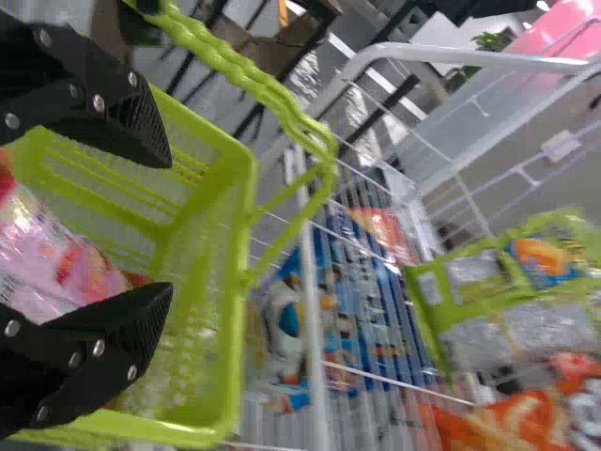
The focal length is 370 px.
how far away is the surface at 555,126 from the surface at 30,123
=> approx. 2.063m
How far into the scene is the surface at 555,126, counting from the camera?
=> approx. 1.696m
How far away does the surface at 302,258 sit from the point where this was shot?
=> approx. 0.372m
I want the one farther from the camera, the surface at 397,211 or the surface at 30,123.
=> the surface at 397,211
Depth of the surface at 305,228 from the viewer?
=> approx. 0.402m
In terms of distance from the camera, does the surface at 258,52 exceed the surface at 92,350? True or false?
=> true
How far does the surface at 258,52 sit from the surface at 397,211?
=> approx. 1.505m
